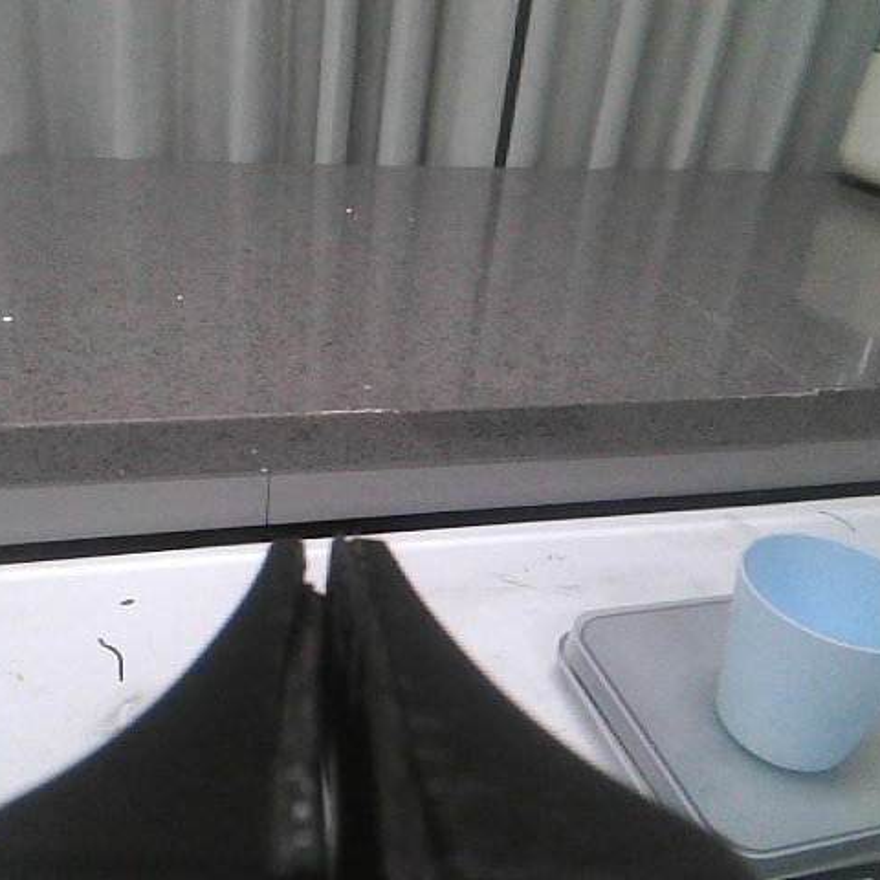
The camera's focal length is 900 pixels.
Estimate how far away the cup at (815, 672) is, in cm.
39.3
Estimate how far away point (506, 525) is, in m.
0.619
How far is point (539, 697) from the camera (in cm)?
48.0
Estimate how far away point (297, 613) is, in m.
0.100
